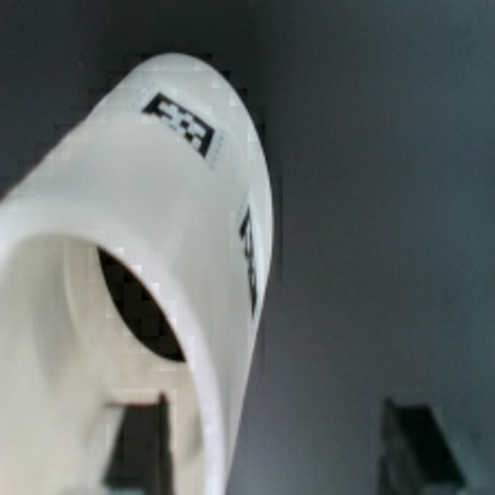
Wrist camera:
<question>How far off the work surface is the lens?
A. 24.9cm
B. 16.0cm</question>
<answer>B</answer>
